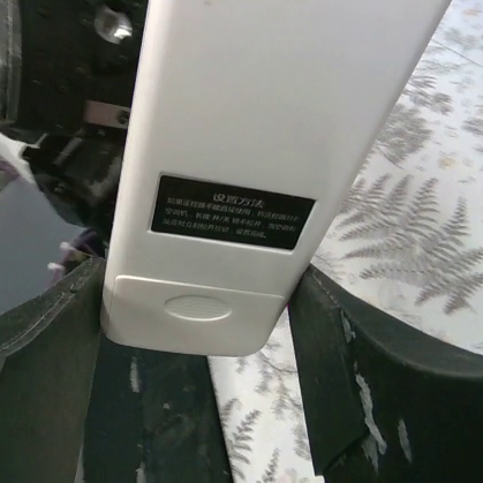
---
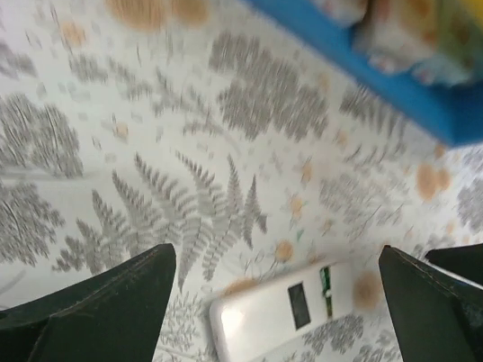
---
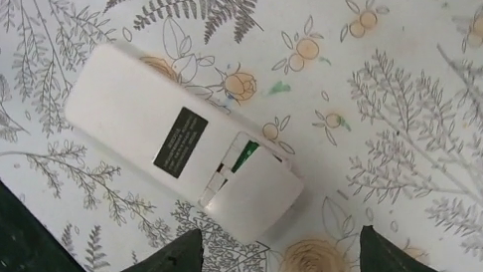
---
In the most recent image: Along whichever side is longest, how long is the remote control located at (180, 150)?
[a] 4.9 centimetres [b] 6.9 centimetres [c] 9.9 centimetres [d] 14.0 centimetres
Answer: [d] 14.0 centimetres
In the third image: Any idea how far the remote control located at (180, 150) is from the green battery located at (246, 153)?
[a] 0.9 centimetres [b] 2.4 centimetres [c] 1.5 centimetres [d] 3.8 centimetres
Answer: [d] 3.8 centimetres
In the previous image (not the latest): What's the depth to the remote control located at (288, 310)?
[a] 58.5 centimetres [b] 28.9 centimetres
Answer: [b] 28.9 centimetres
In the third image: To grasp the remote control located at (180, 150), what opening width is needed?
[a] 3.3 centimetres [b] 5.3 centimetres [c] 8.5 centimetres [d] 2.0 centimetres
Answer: [b] 5.3 centimetres
